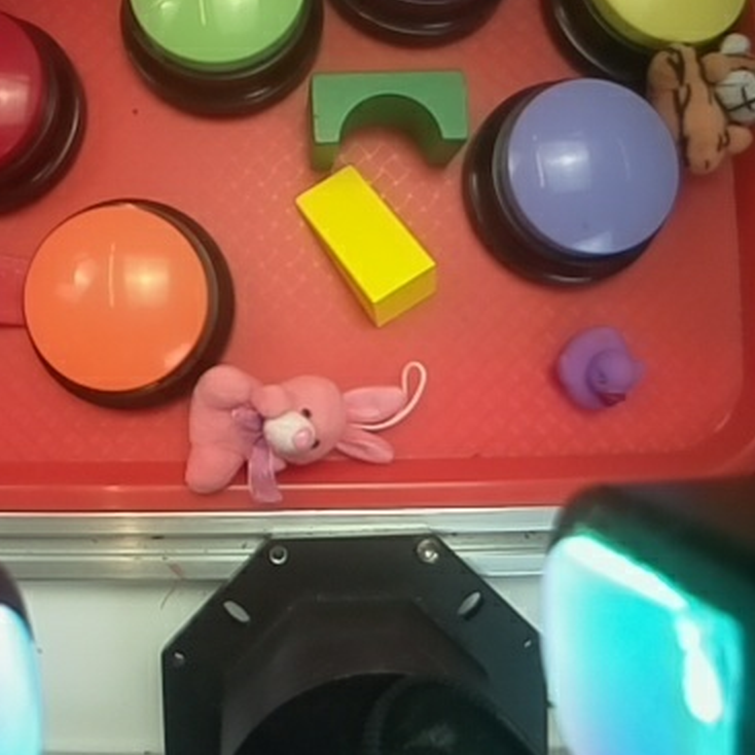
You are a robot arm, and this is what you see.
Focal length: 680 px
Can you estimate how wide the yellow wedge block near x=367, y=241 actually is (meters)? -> 0.032 meters.
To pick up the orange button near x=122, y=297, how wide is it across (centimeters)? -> 7.9 centimeters.
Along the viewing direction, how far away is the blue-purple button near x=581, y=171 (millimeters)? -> 262 millimeters.
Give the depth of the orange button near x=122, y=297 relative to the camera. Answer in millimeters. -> 257 millimeters.
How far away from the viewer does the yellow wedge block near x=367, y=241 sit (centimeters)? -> 27.6 centimeters.
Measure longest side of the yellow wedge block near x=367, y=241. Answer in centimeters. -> 6.6 centimeters.
